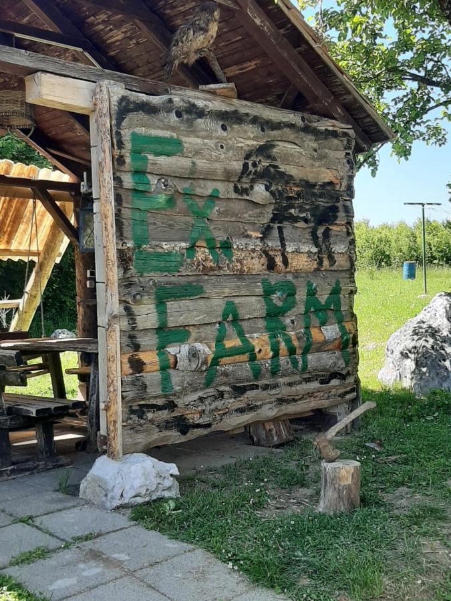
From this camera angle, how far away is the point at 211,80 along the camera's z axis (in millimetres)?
6379

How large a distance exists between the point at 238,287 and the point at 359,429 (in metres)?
2.40

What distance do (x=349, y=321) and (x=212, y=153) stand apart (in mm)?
2500

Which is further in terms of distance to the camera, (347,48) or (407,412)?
(347,48)

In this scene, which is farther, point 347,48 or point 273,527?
point 347,48

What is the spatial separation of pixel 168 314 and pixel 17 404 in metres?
1.71

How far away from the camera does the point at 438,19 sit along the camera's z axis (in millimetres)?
10016

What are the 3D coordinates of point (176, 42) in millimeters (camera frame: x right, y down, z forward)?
(-413, -2188, 5551)

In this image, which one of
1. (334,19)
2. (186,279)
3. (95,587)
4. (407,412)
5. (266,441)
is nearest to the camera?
(95,587)

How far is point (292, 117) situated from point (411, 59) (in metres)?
4.70

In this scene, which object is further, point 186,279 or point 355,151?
point 355,151

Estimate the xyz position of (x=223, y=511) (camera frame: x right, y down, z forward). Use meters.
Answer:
(-0.01, 1.46, 4.54)

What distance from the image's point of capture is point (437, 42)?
990cm

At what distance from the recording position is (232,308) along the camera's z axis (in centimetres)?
584

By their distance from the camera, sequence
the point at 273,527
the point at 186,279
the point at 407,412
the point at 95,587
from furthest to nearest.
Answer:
1. the point at 407,412
2. the point at 186,279
3. the point at 273,527
4. the point at 95,587

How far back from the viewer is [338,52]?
1113 centimetres

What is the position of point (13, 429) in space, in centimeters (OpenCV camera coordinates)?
(-184, 112, 570)

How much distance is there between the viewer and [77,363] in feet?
40.2

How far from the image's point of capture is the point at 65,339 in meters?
7.37

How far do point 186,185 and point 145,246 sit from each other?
0.69m

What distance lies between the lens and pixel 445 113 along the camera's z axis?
11.0 metres

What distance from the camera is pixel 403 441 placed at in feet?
21.3

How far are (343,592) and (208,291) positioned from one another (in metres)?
2.86
